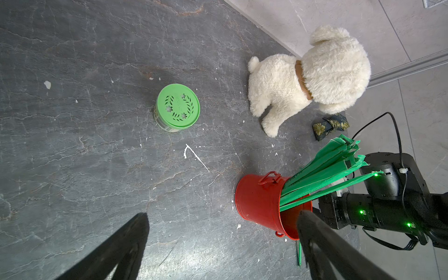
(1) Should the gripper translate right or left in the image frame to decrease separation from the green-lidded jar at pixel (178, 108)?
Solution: left
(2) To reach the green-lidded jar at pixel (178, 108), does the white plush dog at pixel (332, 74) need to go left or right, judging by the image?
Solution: left
